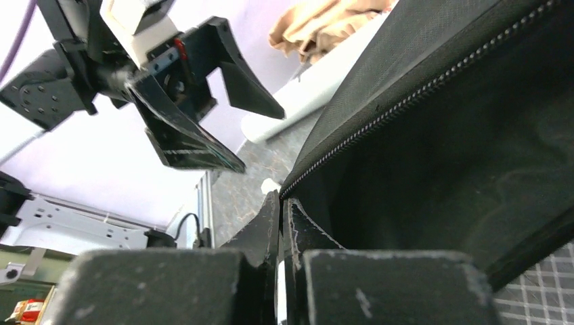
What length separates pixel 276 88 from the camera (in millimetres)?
744

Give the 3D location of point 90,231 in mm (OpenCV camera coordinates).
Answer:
(-331, 115, 492)

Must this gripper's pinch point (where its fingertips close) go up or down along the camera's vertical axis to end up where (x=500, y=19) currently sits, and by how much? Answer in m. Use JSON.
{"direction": "up", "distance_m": 0.060}

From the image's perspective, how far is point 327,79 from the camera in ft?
1.51

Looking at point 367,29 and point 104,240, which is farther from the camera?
point 104,240

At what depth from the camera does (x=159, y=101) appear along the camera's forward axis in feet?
0.80

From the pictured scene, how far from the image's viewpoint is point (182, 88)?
0.30 metres

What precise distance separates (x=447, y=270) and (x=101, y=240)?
58.4cm

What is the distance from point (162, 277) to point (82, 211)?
956 mm

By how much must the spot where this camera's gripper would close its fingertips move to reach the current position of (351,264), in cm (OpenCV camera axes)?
(0.9, -0.5, -11.6)

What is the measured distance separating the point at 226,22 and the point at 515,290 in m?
0.35

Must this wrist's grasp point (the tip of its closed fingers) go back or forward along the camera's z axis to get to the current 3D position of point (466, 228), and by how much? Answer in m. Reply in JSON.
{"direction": "forward", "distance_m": 0.096}

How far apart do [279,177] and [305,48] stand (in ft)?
0.83

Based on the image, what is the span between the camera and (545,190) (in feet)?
0.74

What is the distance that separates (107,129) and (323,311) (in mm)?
826

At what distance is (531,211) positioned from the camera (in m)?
0.23

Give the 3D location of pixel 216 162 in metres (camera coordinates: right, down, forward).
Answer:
(-0.066, -0.001, 0.280)

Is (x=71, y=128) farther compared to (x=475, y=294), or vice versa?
(x=71, y=128)

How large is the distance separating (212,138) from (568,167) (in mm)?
282

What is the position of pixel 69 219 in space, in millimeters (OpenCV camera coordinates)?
(-354, 91, 475)

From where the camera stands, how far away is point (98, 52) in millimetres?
288

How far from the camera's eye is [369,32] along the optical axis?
403 mm

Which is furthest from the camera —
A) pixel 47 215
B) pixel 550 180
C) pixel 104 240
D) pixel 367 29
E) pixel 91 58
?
pixel 104 240

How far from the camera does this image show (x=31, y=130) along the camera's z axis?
1.066 feet

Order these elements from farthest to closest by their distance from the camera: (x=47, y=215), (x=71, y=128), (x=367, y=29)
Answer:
(x=71, y=128) → (x=47, y=215) → (x=367, y=29)

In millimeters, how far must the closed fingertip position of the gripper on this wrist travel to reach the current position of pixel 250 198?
465

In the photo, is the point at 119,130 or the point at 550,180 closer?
the point at 550,180
